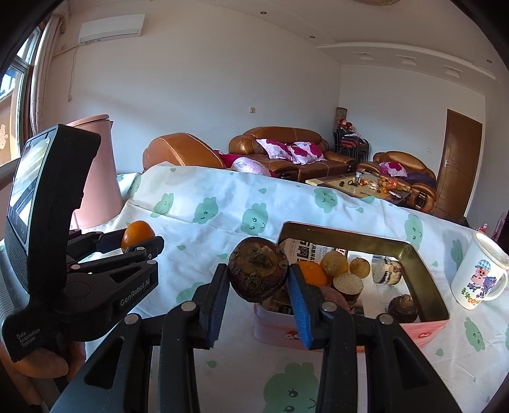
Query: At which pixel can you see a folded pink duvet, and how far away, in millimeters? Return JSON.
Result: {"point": null, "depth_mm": null}
